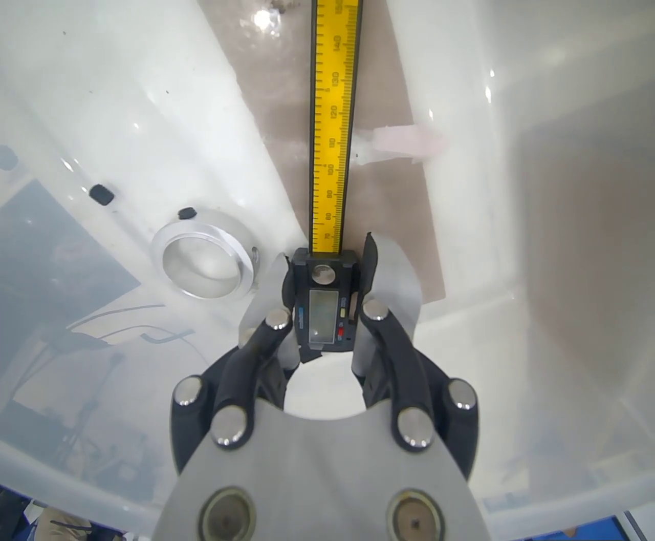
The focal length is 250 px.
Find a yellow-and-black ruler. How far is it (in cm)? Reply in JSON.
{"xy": [335, 19], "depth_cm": 6.6}
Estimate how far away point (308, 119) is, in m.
0.086
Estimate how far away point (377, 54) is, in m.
0.076
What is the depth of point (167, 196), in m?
0.102
